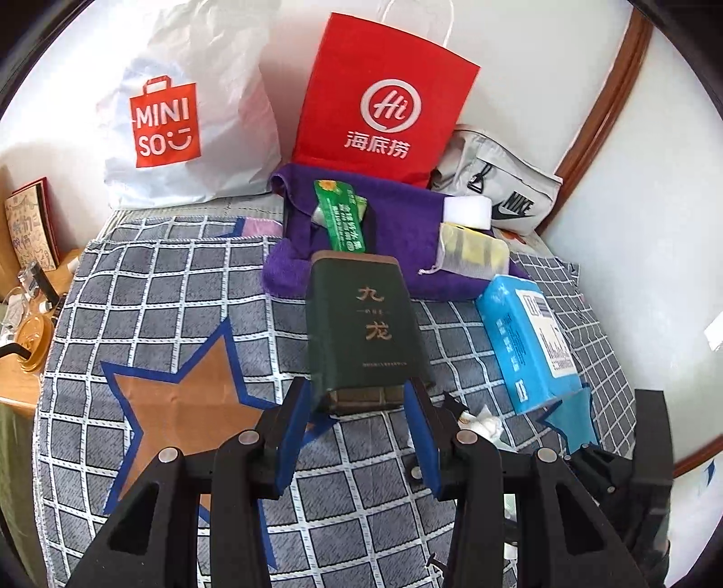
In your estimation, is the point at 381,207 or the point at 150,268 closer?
the point at 150,268

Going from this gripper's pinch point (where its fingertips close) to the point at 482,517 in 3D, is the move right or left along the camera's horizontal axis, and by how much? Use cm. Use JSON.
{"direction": "right", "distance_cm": 2.9}

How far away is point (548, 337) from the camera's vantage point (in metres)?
0.260

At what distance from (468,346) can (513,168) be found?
0.377 metres

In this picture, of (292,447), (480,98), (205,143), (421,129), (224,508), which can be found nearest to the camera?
(224,508)

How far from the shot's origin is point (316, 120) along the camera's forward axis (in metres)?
0.306

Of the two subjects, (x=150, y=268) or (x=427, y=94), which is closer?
(x=150, y=268)

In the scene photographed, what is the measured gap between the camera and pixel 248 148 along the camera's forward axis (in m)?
0.264

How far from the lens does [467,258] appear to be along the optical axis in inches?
14.17

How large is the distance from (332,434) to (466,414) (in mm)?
128

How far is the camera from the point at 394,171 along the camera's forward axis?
0.393 m

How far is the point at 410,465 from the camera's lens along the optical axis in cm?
19.9

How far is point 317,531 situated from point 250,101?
388 mm

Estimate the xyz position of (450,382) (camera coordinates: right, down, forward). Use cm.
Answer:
(9.2, 6.7, 25.8)

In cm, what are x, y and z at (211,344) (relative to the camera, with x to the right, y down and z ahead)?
(-12.2, 2.5, 21.0)

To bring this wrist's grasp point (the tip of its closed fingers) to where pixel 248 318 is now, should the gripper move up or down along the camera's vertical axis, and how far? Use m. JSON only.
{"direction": "up", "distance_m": 0.031}

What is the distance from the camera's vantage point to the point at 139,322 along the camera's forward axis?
0.642ft

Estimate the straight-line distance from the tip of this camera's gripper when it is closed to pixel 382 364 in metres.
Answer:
0.049

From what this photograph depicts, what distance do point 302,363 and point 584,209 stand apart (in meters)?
0.832

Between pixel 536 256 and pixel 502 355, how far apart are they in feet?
1.187

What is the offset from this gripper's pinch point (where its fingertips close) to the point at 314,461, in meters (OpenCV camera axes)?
(-0.031, 0.073, 0.053)

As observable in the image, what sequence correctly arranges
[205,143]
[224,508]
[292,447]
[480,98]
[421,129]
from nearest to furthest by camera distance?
[224,508]
[292,447]
[205,143]
[421,129]
[480,98]

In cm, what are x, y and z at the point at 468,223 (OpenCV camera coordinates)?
(17.0, -13.9, 38.3)

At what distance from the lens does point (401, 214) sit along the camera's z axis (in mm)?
401

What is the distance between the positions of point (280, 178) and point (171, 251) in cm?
16.7

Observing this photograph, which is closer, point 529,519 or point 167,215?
point 529,519

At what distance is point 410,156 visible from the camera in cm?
37.5
